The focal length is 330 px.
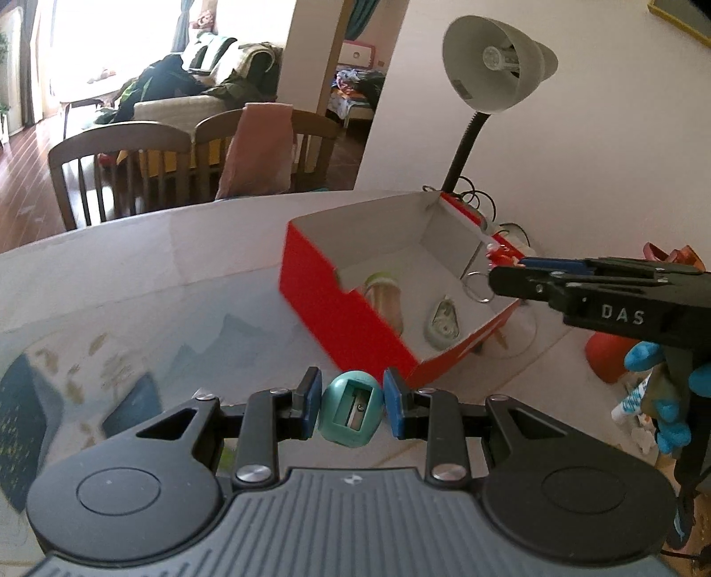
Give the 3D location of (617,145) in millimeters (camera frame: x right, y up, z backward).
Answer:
(532, 303, -455)

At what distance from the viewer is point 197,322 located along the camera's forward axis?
13.82 inches

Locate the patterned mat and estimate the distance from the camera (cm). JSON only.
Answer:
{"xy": [89, 363], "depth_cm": 27.3}

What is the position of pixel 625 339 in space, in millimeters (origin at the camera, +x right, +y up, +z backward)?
(436, -69, -396)

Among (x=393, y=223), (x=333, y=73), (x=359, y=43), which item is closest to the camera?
(x=393, y=223)

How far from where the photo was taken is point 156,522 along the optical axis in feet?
0.135

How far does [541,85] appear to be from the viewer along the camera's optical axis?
547 millimetres

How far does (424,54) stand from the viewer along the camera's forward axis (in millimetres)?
782

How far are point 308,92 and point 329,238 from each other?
1.781 m

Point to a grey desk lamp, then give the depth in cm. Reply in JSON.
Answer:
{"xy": [493, 75], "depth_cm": 35.3}

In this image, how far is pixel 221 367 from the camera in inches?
12.72

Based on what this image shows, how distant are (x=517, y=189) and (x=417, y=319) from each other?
0.493 meters

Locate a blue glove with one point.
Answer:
(662, 405)

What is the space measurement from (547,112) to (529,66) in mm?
397

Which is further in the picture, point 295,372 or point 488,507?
point 295,372

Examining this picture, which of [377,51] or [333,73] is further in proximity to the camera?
[377,51]

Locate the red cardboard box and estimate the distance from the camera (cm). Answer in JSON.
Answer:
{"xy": [355, 323], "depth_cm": 30.3}

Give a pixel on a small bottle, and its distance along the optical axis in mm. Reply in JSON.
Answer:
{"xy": [385, 298], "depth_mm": 395}

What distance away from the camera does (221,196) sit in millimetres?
928

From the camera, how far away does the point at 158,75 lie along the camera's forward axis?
4.442 feet

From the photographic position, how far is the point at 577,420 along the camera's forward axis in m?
0.372

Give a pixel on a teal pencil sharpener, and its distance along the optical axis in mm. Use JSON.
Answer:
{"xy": [350, 414], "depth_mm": 131}

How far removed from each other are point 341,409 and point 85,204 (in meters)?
1.017
